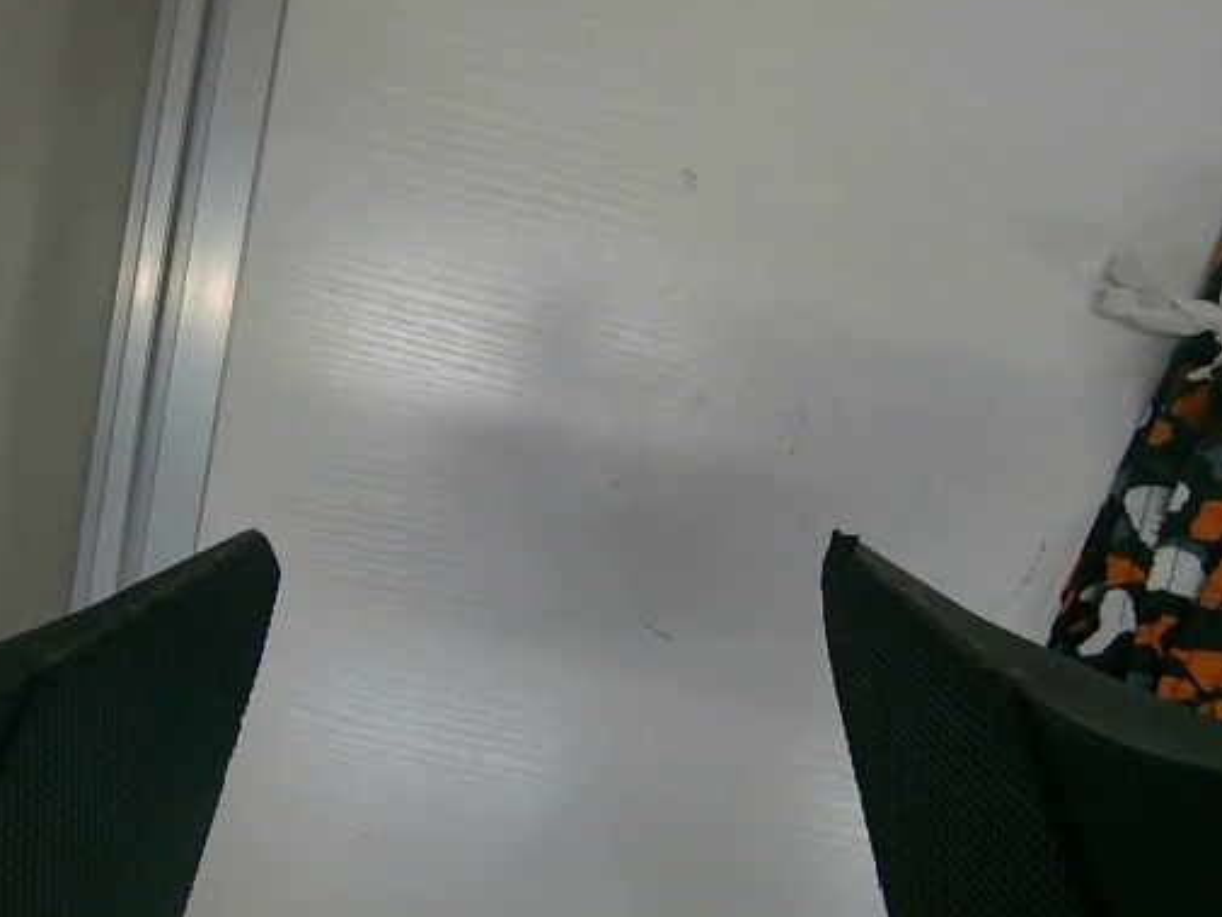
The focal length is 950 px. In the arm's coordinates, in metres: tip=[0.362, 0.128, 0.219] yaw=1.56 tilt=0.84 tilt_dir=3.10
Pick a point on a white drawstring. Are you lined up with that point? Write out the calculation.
White drawstring: pixel (1138, 296)
Spot straight below the gripper: (549, 465)
Error right in the image ≈ 0.222 m
Error up in the image ≈ 0.065 m
Image right, in the arm's axes = (cos(yaw), sin(yaw)) = (cos(1.56), sin(1.56)) = (0.011, 1.000)
Image up, in the arm's axes = (-sin(yaw), cos(yaw)) = (-1.000, 0.011)
Move = error right × image right + error up × image up = 0.222 × (0.011, 1.000) + 0.065 × (-1.000, 0.011) = (-0.063, 0.223) m
Target = tip + move = (0.362, 0.128) + (-0.063, 0.223) = (0.299, 0.351) m
Length of the move = √((-0.063)² + 0.223²) = 0.232 m
Lined up (within 0.02 m)? 0.232 ≥ 0.02, so no
